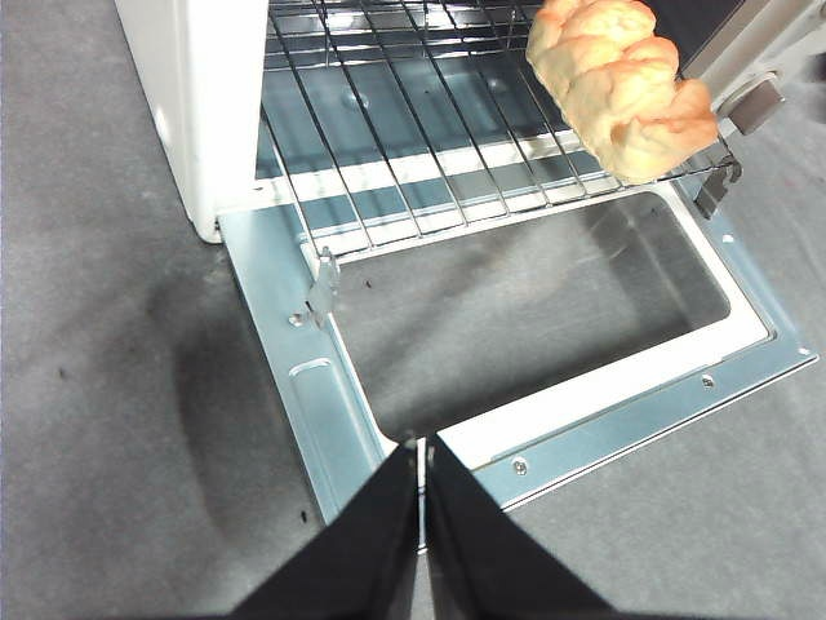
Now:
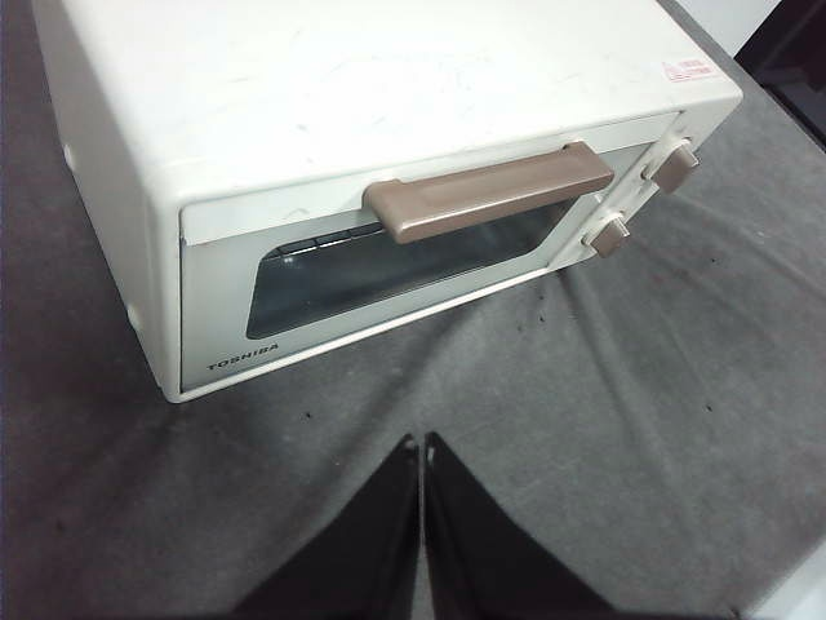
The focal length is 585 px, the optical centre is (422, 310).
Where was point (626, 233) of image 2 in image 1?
[781, 98]
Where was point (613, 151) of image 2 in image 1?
out of view
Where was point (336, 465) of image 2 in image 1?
[397, 346]
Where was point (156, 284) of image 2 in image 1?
[183, 18]
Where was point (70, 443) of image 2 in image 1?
[82, 281]
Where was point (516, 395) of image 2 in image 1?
[617, 294]
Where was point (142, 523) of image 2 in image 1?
[163, 383]
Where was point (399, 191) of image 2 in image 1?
out of view
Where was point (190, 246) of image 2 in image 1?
out of view
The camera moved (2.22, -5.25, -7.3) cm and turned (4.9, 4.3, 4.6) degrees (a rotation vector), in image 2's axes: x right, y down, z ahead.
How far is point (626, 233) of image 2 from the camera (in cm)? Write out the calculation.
In image 1: (781, 98)
Lens distortion: small
Without the rotation = (781, 98) rotated by (-4.9, -4.3, -4.6) degrees = (700, 136)
Disparity in y = 136 - 233 = -97 px
Pixels from centre = 136 - 310 = -174 px
Depth = (focal length * move down - pixels from centre * move ahead) / disparity = (585 * (-5.25) - (-174) * (-7.3)) / (-97) = (-3071.25 - 1270.2) / (-97) = -4341.45 / (-97) = 44.8 cm
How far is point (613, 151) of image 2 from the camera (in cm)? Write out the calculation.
In image 1: out of view, so can't triangulate
Depth by eye ≈ 35.2 cm
